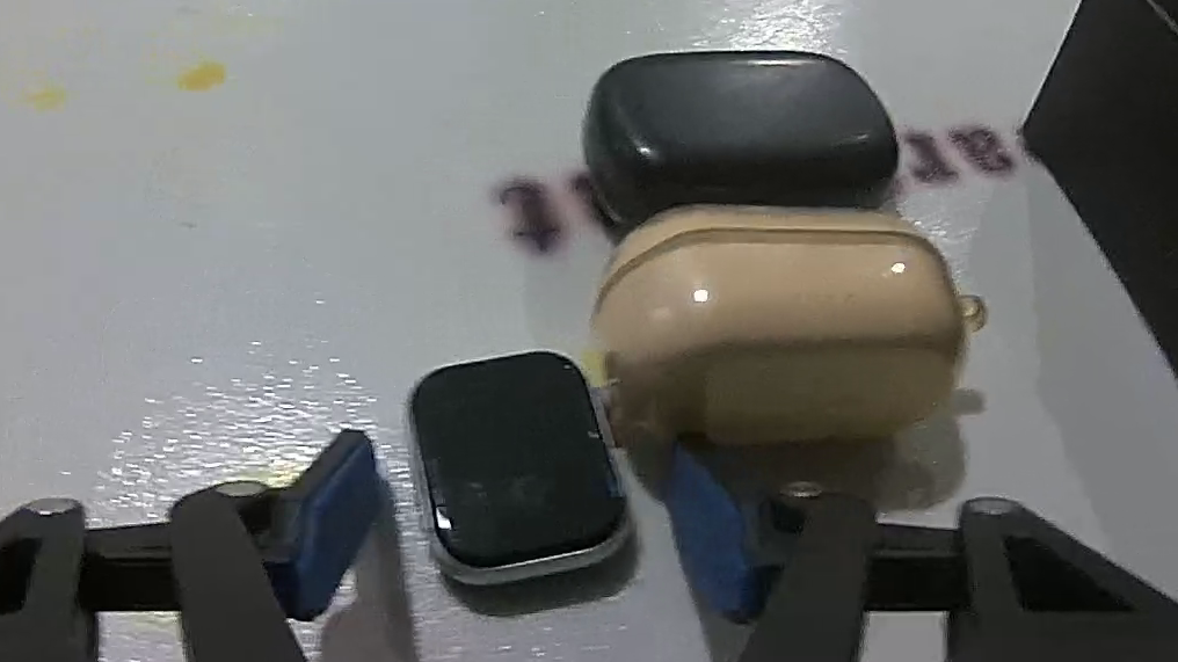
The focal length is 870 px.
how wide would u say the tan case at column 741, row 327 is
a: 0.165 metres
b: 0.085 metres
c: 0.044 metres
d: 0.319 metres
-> c: 0.044 metres
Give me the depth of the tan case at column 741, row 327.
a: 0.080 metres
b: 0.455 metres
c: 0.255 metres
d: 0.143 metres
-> d: 0.143 metres
